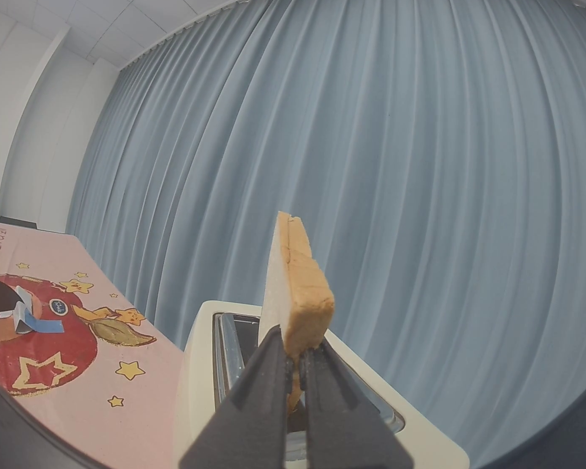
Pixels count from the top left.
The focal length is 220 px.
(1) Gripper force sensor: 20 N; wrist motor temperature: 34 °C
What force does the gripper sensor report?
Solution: The gripper force sensor reports 20 N.
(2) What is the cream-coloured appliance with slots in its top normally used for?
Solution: Toasting bread
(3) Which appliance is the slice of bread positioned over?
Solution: The slice of bread is over the toaster.
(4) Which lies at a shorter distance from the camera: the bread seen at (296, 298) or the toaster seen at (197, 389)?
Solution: The bread
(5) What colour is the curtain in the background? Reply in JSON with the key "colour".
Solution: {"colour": "blue"}
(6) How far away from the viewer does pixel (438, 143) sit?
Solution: 62.3 centimeters
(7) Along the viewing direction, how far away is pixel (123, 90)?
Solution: 208.9 centimeters
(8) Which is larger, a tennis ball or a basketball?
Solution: A basketball is larger than a tennis ball.
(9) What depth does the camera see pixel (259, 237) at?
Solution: 86.1 centimeters
